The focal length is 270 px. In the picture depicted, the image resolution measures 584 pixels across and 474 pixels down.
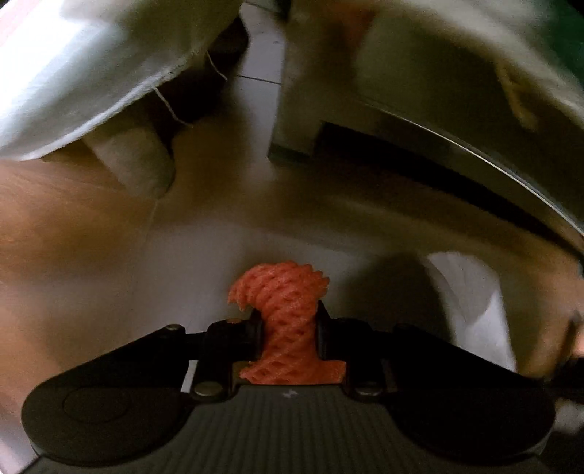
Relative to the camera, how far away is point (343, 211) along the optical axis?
24.5 centimetres

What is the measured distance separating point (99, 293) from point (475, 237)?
0.404 meters

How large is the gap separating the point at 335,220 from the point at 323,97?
4.83 inches

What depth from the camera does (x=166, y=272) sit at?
0.228 meters

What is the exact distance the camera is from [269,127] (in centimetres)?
24.4

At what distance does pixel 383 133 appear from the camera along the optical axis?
0.160m

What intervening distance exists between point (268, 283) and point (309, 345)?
3.6 cm

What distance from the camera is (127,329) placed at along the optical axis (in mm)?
221

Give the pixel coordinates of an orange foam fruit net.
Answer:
(283, 292)

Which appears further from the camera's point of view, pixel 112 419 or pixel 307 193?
pixel 307 193

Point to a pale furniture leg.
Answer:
(292, 91)

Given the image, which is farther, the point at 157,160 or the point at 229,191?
the point at 229,191

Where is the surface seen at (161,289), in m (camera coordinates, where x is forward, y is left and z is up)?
(0.227, 0.115, -0.043)

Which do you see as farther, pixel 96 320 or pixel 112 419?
pixel 96 320

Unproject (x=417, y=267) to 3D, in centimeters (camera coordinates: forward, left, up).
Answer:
(24.9, -12.6, -2.4)

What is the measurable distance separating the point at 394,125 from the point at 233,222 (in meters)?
0.153

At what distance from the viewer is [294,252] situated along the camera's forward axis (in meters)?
0.238

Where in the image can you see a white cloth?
(73,73)

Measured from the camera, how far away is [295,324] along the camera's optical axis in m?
0.119

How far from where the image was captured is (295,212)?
241 mm
